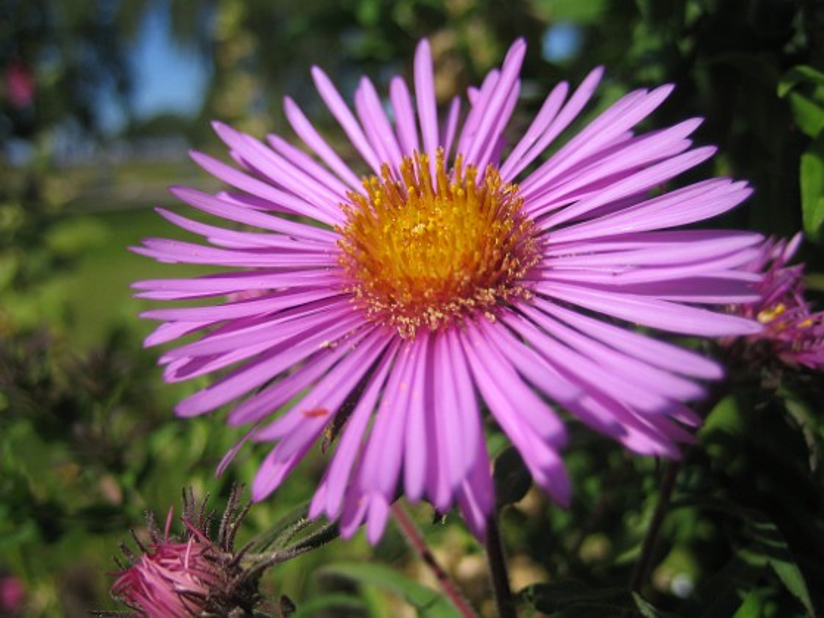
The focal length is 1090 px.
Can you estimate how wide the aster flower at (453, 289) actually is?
1.6in.

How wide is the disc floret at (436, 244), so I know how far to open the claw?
0.6in.

